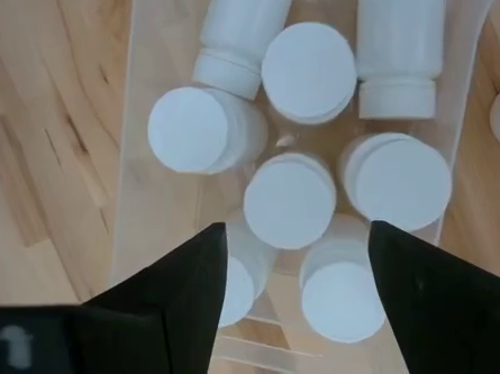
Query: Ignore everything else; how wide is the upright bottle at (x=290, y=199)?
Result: roughly 3.7 centimetres
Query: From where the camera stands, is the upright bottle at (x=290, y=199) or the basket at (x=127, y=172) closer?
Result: the upright bottle
